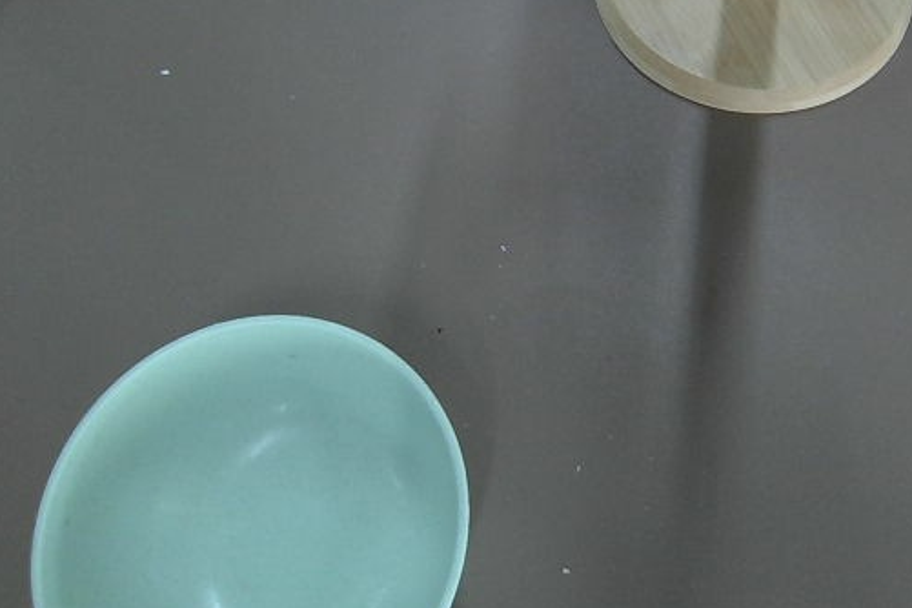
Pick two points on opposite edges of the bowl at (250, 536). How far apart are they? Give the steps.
True span: about 13.4 cm
Edge pixels: (39, 517), (466, 517)
Apparent span = 466 - 39 = 427 px
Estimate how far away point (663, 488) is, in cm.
31.8
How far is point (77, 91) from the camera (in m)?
0.384
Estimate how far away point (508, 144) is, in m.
0.373
